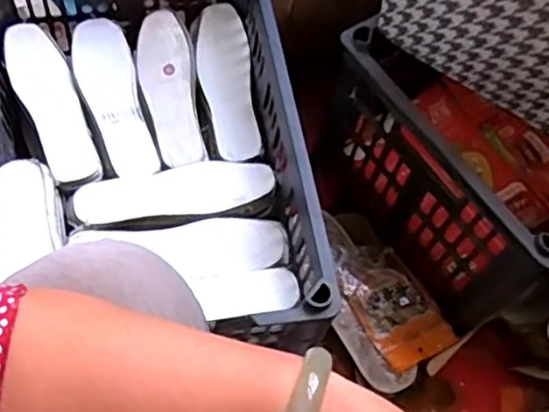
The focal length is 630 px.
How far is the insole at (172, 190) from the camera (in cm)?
71.4
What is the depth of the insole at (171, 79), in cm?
78.4
